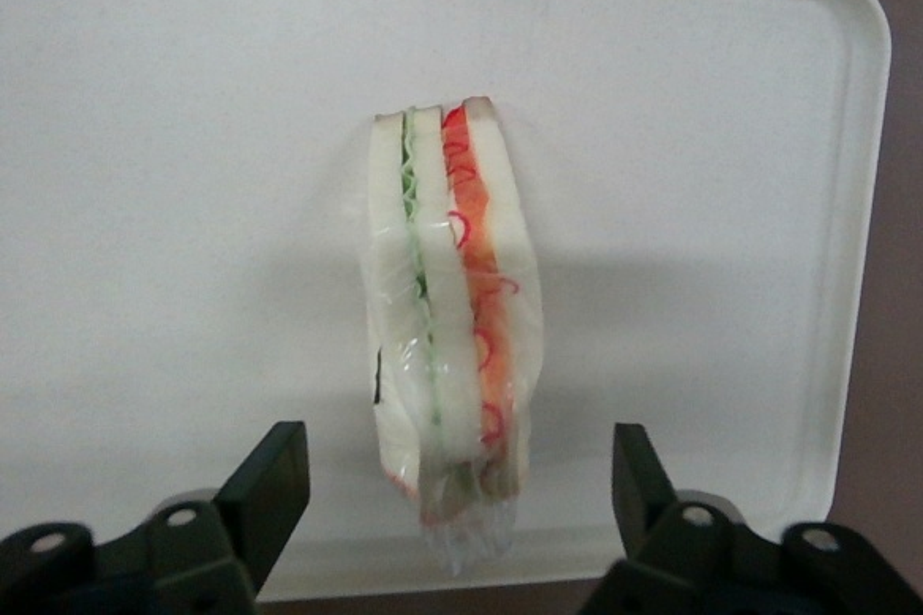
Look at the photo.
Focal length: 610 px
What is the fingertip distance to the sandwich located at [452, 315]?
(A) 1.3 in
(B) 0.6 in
(A) 1.3 in
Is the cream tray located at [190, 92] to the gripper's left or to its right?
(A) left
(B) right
(A) left
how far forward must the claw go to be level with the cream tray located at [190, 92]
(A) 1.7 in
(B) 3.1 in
(B) 3.1 in
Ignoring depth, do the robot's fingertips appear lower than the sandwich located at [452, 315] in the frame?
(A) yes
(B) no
(A) yes
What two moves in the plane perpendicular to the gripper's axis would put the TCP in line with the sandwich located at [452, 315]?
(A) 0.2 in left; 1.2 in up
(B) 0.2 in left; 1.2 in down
(A) 0.2 in left; 1.2 in up
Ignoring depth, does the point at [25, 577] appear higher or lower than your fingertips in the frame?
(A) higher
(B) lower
(B) lower
